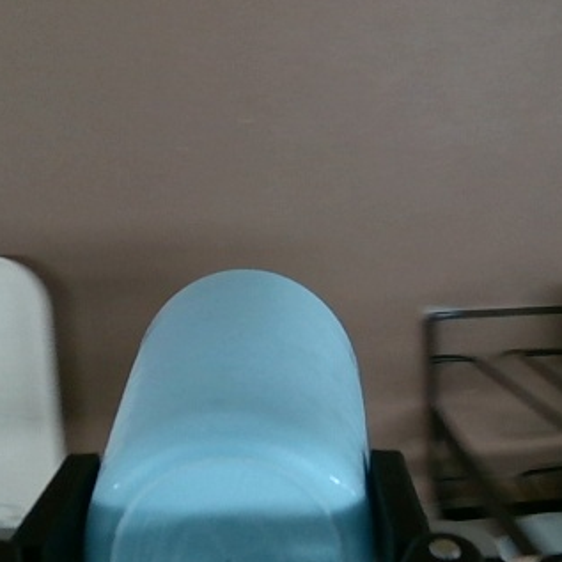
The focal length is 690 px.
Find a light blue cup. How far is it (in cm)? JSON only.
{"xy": [231, 516], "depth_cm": 13.1}
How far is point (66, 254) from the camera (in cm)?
40.8
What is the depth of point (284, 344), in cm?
17.4
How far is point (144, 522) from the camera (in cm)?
13.0
